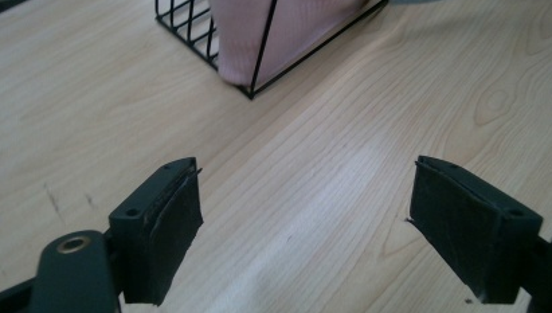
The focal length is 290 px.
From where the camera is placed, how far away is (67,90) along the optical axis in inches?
10.33

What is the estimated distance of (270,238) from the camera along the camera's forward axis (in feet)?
0.604

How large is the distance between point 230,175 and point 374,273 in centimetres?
11.2

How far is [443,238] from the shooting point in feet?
0.281

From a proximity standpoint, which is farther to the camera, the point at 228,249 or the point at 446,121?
the point at 446,121

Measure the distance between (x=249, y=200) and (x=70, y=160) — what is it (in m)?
0.147

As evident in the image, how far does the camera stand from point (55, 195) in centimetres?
20.9

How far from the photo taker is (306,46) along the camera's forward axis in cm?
26.3

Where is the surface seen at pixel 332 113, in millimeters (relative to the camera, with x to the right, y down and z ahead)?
(45, -34, 230)

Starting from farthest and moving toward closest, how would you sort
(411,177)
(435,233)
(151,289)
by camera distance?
(411,177)
(435,233)
(151,289)

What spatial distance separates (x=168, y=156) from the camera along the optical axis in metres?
0.220

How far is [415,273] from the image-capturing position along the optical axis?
0.553 ft

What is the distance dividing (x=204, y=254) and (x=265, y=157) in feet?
0.255

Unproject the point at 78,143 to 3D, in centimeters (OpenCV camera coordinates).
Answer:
(-15.9, -1.1, 23.2)

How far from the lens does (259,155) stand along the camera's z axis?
0.215 m

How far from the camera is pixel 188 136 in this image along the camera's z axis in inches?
8.97

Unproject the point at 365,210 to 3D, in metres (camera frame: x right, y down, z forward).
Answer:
(0.059, 0.035, 0.189)

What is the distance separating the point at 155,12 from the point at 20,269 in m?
0.259

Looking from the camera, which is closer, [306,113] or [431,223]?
[431,223]

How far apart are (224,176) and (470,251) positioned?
6.28 inches

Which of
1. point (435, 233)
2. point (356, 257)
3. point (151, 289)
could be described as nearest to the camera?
point (151, 289)

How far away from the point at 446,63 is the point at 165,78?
0.813 feet

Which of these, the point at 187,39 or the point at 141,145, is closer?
the point at 141,145
